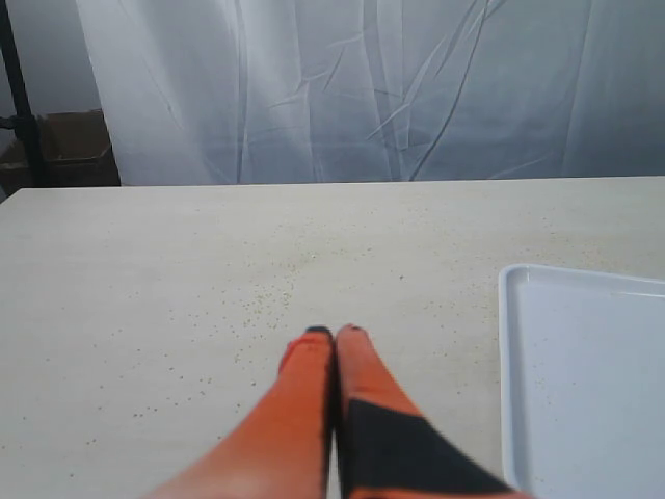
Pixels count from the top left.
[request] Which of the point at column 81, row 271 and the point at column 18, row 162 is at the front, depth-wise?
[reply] point at column 81, row 271
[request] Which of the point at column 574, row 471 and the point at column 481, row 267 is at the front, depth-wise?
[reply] point at column 574, row 471
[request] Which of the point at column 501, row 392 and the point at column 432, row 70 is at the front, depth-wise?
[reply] point at column 501, row 392
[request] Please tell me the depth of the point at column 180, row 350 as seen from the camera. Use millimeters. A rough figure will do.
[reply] 420
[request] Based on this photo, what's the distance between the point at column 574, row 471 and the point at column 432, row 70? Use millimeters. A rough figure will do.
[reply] 559
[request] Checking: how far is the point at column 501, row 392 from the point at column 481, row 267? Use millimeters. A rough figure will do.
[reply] 170
